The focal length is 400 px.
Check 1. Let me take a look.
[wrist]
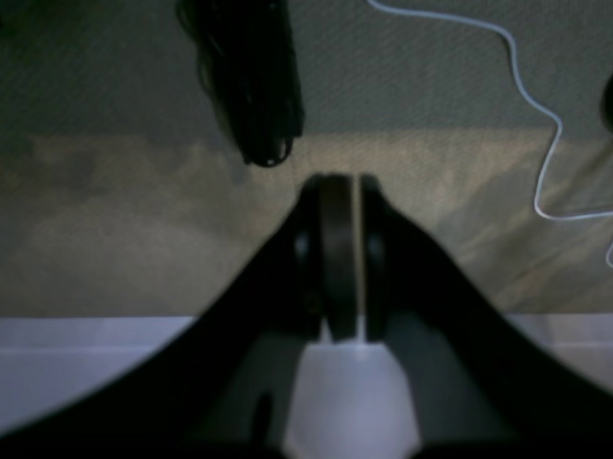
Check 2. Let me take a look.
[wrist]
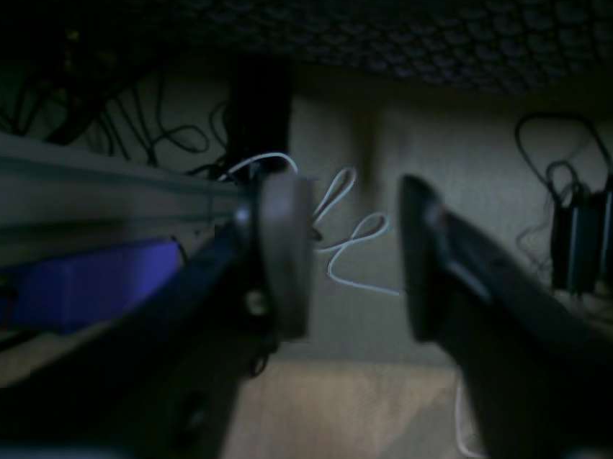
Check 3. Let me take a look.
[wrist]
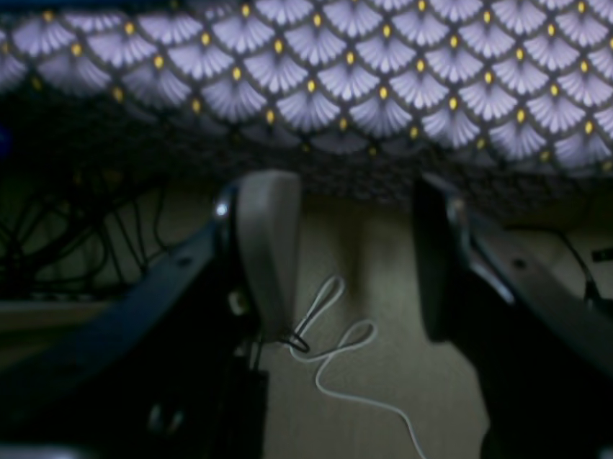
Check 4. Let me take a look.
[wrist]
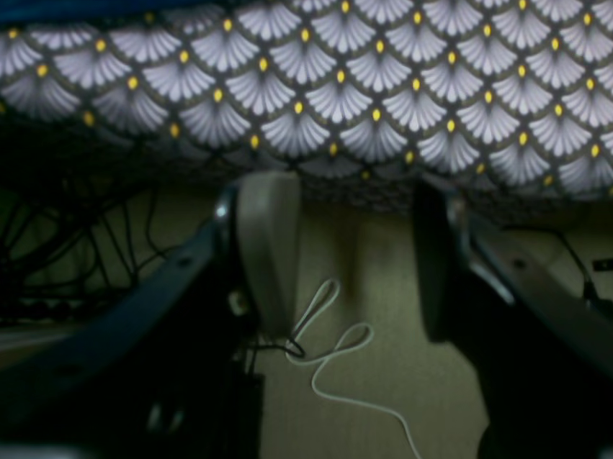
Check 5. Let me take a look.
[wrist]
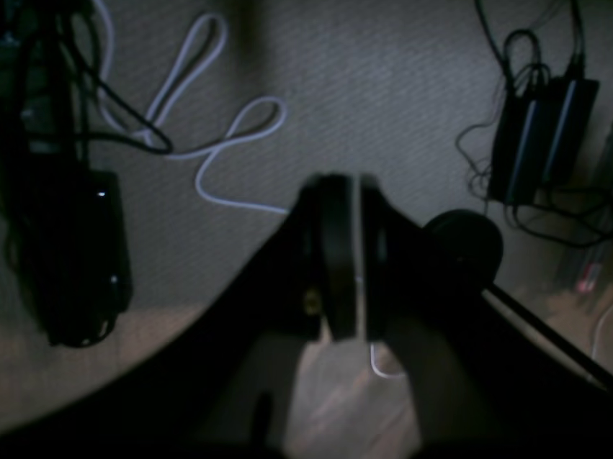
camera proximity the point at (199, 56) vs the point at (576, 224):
the point at (199, 56)
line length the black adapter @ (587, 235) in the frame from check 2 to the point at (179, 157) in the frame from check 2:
948 mm
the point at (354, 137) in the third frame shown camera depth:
214 mm
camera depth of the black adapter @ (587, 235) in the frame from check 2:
844 mm
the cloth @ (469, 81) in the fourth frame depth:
198 mm
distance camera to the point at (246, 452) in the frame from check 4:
842 mm
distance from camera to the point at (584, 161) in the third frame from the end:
207 mm
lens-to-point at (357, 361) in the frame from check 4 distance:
900 mm
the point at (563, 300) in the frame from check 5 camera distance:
781 mm
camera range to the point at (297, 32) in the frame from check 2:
416 mm
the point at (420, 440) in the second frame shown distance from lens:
947 mm
